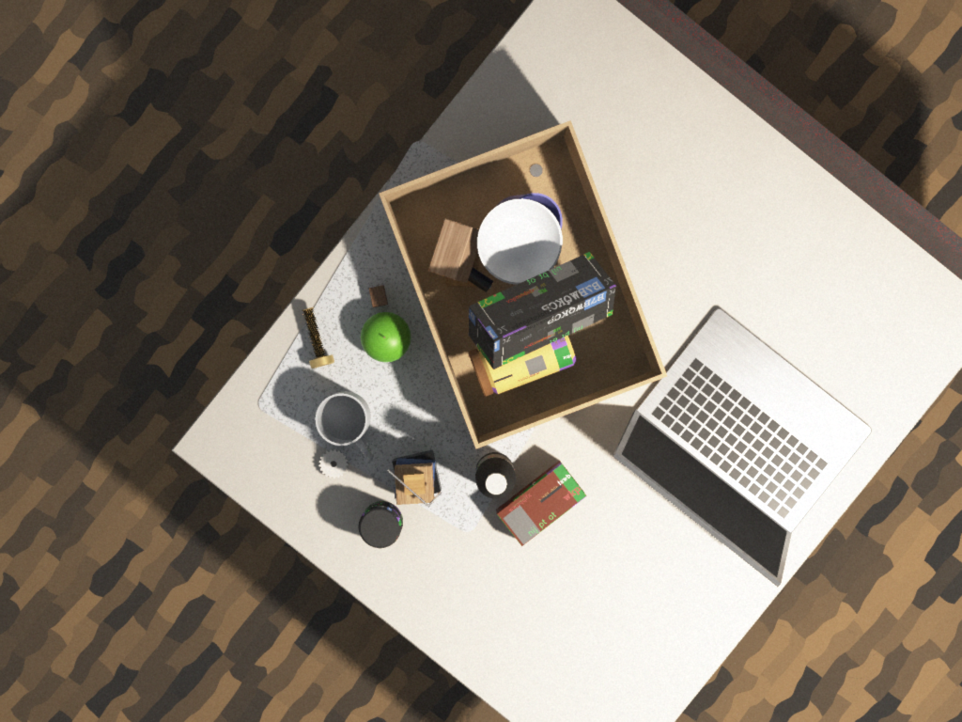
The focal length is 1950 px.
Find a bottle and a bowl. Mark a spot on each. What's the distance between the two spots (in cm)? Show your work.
Bottle: at (495, 475), depth ≈ 279.3 cm
Bowl: at (519, 241), depth ≈ 289.7 cm
Gap across the image ≈ 34.4 cm
Depth gap = 289.7 − 279.3 = 10.4 cm
Total distance = √(gap across the image² + depth gap²) = √(34.4² + 10.4²) = 35.9 cm
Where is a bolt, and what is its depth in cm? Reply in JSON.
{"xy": [316, 341], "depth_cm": 299.3}
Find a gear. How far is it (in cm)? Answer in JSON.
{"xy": [330, 467], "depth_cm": 301.0}
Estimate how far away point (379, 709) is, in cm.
365.8
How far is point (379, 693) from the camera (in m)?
3.657
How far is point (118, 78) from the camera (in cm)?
363.2
